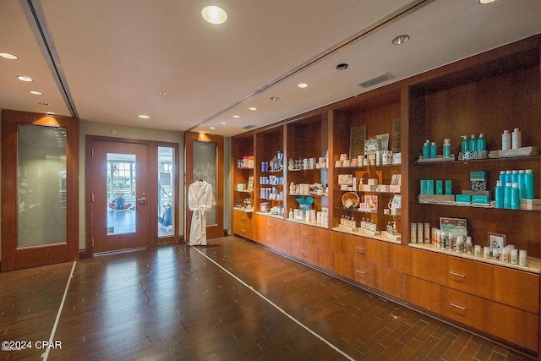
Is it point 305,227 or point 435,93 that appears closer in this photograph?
point 435,93

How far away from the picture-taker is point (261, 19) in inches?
66.3

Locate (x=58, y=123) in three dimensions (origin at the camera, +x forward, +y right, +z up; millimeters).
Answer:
(4246, -3823, 1022)

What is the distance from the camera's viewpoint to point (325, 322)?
2469mm

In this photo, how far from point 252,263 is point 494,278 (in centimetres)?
321

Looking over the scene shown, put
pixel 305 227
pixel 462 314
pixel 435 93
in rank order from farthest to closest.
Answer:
pixel 305 227 → pixel 435 93 → pixel 462 314

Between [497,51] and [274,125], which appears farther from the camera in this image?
[274,125]

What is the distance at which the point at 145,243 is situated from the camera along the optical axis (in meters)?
5.28

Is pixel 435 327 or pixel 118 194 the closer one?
pixel 435 327

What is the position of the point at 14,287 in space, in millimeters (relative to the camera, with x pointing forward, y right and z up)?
(3281, -3567, -1486)

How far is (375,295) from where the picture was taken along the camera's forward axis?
3.05 metres

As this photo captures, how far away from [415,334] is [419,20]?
2.74 metres

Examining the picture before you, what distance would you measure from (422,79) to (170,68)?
8.88 feet

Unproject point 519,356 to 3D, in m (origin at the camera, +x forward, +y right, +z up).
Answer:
(2.01, 2.13, -1.50)

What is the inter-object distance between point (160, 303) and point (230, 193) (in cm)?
375

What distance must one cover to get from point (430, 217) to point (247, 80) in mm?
2786

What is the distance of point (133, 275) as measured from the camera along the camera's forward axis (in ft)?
12.1

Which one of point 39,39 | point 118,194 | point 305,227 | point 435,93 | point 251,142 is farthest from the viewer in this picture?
point 251,142

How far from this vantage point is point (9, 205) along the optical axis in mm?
3904

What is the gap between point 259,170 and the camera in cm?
566

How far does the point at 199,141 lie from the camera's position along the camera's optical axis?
19.4 ft

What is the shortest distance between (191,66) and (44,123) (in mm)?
3610

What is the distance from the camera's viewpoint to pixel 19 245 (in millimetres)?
4004
